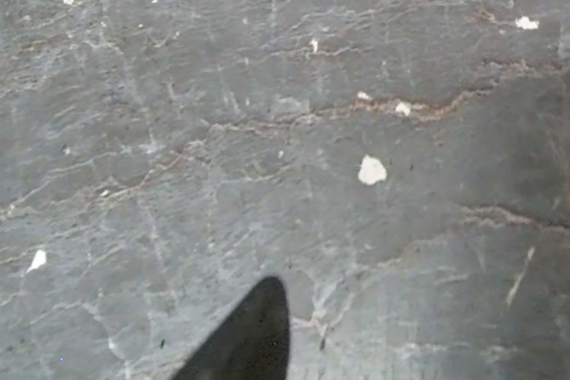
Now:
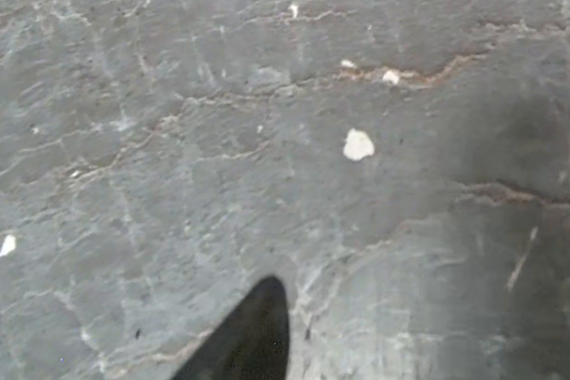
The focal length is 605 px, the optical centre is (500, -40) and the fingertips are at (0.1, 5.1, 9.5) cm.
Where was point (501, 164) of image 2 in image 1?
[502, 190]
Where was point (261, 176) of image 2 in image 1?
[281, 197]
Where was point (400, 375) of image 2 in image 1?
out of view
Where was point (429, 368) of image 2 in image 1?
[434, 376]
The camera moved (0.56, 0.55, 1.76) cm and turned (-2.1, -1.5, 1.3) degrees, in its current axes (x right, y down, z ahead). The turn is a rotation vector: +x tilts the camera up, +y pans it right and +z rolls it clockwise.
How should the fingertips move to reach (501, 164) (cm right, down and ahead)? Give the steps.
Match in image 1: (502, 190)
Lens distortion: small
With the camera's turn undone = (502, 190) rotated by (2.1, 1.5, -1.3) degrees = (523, 165)
Disparity in x = 523 - 501 = 22 px
Pixels from centre = 523 - 500 = 23 px
Depth = (focal length * move right - pixels from centre * move ahead) / disparity = (605 * 0.56 - 23 * 1.76) / 22 = (338.8 - 40.48) / 22 = 298.32 / 22 = 13.6 cm
Right of the camera: about 0.0 cm
Down from the camera: about 4.2 cm
From the fingertips = (right, down, depth) - fingertips = (0.0, 4.2, 13.6) - (0.1, 5.1, 9.5) = (-0.1, -0.9, 4.1) cm
Between the fingers? no
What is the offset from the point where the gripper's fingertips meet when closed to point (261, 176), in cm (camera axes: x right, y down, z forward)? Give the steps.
Match in image 1: (281, 197)
Lens distortion: small
With the camera's turn undone = (281, 197) rotated by (2.1, 1.5, -1.3) degrees = (307, 174)
Disparity in x = 307 - 261 = 46 px
Pixels from centre = 307 - 500 = -193 px
Depth = (focal length * move right - pixels from centre * move ahead) / disparity = (605 * 0.56 - (-193) * 1.76) / 46 = (338.8 - (-339.68)) / 46 = 678.48 / 46 = 14.7 cm
Right of the camera: about -5.8 cm
Down from the camera: about 4.9 cm
From the fingertips = (right, down, depth) - fingertips = (-5.8, 4.9, 14.7) - (0.1, 5.1, 9.5) = (-5.9, -0.2, 5.2) cm
Between the fingers? no
